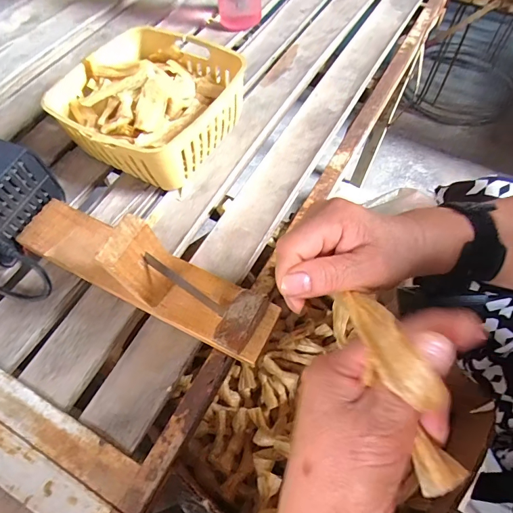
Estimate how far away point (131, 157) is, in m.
0.421
